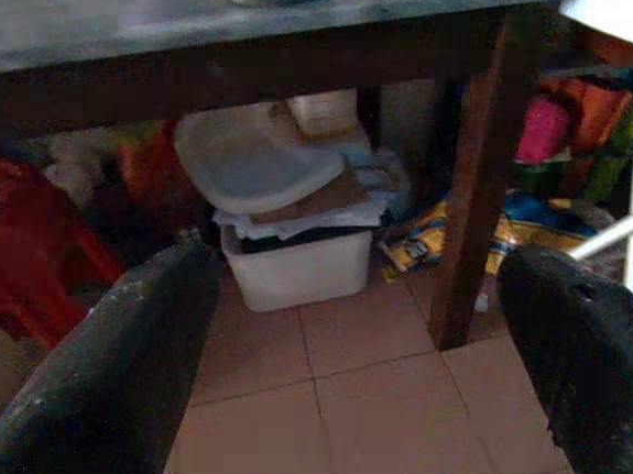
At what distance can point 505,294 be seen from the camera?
97mm

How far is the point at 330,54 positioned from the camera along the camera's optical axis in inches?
17.35

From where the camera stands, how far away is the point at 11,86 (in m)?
0.396

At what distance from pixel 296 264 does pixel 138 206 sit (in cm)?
39.2

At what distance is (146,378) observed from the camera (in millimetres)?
66

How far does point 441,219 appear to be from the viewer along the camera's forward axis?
0.990m

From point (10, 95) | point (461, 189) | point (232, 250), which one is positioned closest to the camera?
point (10, 95)

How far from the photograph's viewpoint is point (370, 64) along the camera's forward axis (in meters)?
0.458

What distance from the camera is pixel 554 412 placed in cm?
7.6

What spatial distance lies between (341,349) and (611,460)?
0.910 m

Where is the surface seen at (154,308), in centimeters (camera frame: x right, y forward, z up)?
(-2.5, 7.1, -1.1)

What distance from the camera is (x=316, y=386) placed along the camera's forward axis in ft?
2.941

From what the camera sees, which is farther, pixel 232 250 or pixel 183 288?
pixel 232 250

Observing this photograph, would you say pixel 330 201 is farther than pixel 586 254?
Yes

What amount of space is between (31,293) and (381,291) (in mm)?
685

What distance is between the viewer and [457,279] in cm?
77.0

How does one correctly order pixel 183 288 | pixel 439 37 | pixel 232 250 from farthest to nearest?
pixel 232 250 > pixel 439 37 > pixel 183 288

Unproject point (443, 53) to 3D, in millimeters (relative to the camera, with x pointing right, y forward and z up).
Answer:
(135, 470, 196)

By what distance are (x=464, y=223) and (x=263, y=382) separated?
52.1 centimetres

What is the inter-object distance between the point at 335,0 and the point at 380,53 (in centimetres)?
6.8

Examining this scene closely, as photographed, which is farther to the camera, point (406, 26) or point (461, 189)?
point (461, 189)

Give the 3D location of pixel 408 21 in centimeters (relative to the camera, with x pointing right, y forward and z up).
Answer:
(9.1, 43.5, 21.2)

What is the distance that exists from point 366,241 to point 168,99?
1.887ft
